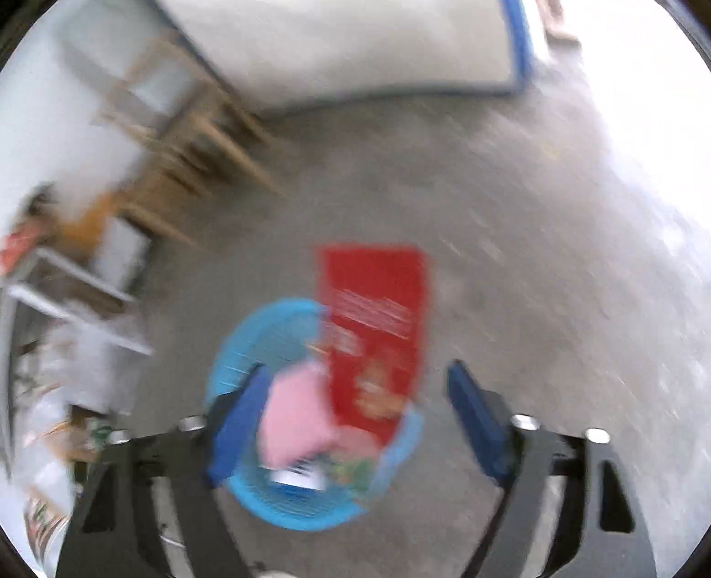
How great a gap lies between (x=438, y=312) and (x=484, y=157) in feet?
1.18

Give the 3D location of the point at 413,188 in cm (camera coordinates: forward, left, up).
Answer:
(56.4, -12.3, 21.4)

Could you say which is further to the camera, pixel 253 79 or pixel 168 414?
pixel 253 79

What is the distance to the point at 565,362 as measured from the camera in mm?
304

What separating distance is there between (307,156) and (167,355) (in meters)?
0.81

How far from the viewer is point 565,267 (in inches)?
13.91

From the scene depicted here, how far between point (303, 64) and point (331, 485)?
4.117 feet

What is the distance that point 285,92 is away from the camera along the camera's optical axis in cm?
103.5

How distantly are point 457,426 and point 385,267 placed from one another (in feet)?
0.94

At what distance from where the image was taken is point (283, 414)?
0.807ft

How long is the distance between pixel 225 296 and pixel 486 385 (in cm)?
66.6

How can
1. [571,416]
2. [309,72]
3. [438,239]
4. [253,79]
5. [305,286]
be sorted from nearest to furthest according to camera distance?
[571,416] → [438,239] → [305,286] → [309,72] → [253,79]

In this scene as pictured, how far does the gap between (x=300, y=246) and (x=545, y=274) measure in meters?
0.52

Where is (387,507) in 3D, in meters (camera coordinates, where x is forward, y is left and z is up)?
(0.329, -0.049, -0.331)

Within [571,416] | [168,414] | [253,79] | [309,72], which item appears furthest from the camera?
[253,79]

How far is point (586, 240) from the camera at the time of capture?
0.35 metres

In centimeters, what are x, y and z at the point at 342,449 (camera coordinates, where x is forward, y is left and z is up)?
(21.9, 1.1, -14.2)

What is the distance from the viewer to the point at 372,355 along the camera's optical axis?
0.21 m

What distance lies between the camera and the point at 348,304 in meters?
0.21

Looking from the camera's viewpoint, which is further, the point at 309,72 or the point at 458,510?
the point at 309,72

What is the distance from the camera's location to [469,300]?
41.4 centimetres

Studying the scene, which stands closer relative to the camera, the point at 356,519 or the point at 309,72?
the point at 356,519

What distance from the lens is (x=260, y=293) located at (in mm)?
651
